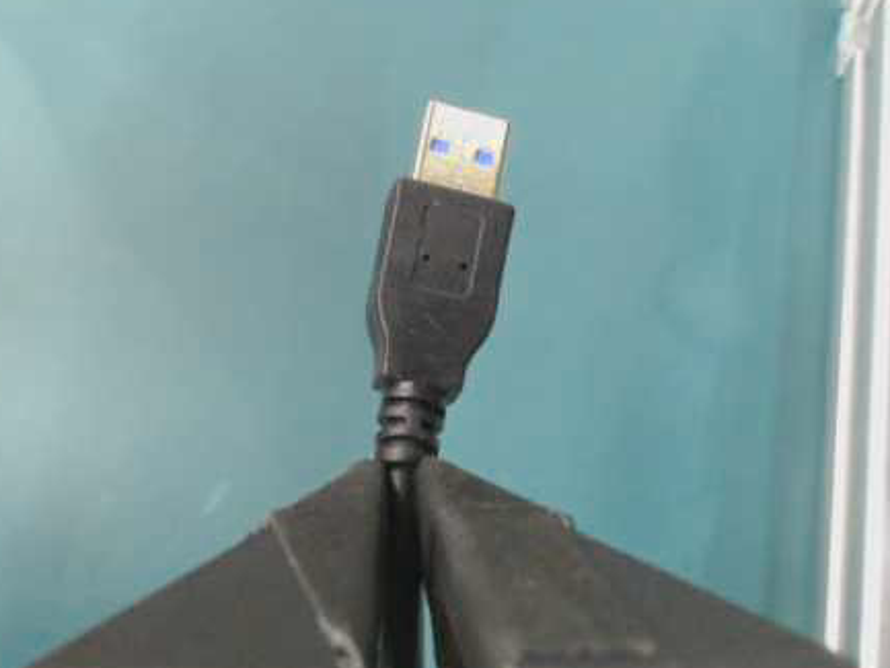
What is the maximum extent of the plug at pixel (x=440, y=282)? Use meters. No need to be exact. 0.05m
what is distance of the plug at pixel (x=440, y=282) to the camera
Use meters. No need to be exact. 0.16m
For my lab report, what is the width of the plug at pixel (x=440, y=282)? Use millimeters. 15mm
